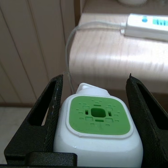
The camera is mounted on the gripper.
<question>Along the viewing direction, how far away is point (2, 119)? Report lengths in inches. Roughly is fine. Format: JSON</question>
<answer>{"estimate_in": 40}</answer>
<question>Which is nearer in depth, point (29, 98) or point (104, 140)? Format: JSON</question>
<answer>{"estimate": "point (104, 140)"}</answer>
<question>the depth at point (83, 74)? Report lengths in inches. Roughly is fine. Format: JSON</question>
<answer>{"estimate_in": 11}</answer>
